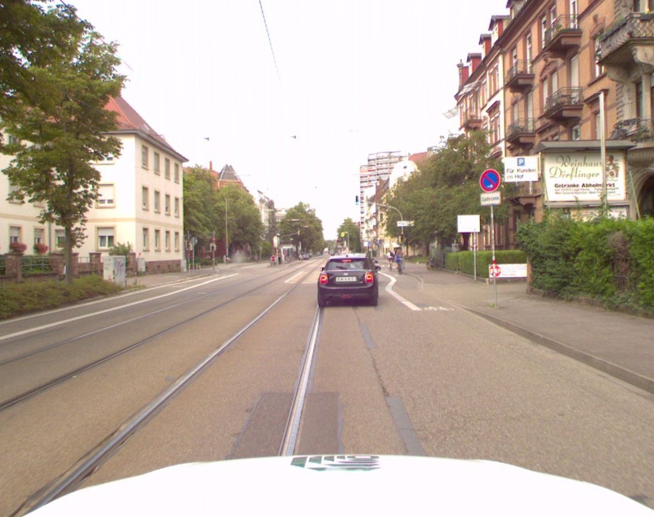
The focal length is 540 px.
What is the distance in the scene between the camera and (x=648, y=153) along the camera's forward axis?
1999 centimetres

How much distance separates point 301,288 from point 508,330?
14.3 m

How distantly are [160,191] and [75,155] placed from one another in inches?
994

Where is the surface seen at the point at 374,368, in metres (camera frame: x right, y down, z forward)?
(0.63, 1.43, 7.21)

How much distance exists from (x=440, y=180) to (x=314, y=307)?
21610mm

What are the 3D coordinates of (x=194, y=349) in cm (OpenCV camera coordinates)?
(-214, 145, 882)

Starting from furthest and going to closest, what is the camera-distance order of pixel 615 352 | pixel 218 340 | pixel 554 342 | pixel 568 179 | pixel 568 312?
pixel 568 179, pixel 568 312, pixel 218 340, pixel 554 342, pixel 615 352

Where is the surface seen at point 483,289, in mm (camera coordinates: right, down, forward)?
(5823, 1147, 20178)

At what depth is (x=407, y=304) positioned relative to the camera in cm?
1570

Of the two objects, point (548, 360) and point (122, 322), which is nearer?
point (548, 360)

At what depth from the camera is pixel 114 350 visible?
8.86 m

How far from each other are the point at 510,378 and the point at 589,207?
12016 millimetres

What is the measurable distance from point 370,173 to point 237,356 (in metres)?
41.7

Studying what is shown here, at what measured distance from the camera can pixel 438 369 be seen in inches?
279

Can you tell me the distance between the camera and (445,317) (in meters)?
12.7

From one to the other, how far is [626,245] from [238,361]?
28.2ft

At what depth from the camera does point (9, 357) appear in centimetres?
847

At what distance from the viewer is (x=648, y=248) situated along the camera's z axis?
10.5m

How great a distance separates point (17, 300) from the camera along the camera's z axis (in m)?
15.6

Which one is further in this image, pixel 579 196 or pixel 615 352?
pixel 579 196

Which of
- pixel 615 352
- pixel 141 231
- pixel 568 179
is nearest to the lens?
pixel 615 352

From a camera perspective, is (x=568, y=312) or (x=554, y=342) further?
(x=568, y=312)

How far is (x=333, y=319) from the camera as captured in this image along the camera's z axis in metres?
12.5
